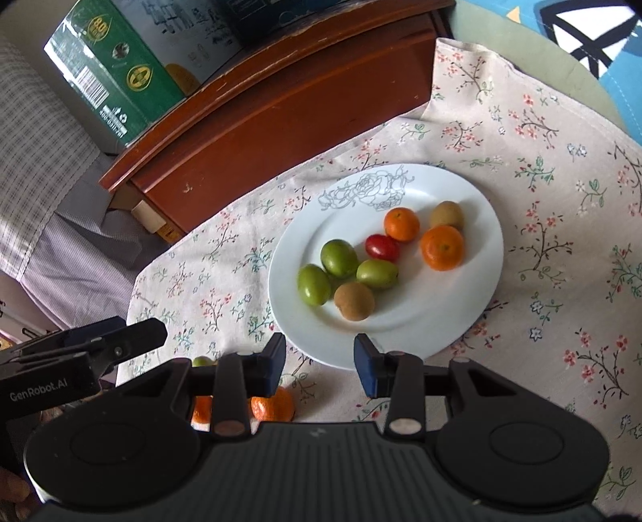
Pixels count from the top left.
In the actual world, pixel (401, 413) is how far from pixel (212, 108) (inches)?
Close to 12.7 inches.

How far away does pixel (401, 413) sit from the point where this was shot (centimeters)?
Roughly 6.3 centimeters.

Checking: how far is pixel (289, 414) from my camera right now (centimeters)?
19.6 centimeters.

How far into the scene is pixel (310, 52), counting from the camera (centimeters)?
Maybe 24.2 centimeters.

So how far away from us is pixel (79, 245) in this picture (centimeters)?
44.7 centimeters.

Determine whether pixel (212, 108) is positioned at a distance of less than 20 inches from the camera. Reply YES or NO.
YES

